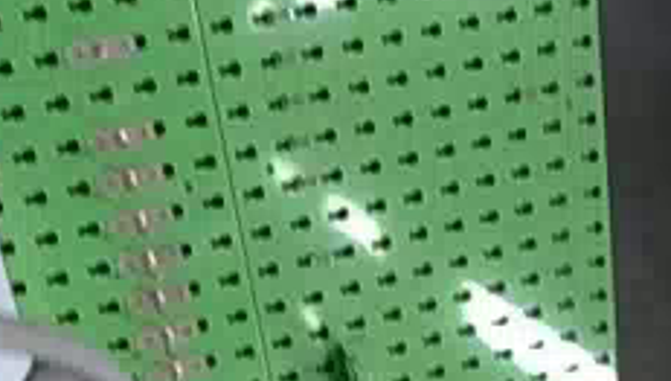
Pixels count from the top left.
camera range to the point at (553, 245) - 88.5 cm
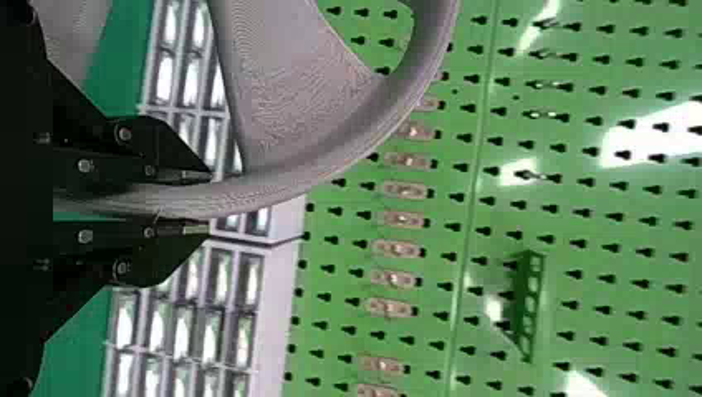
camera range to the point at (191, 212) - 13.0 cm
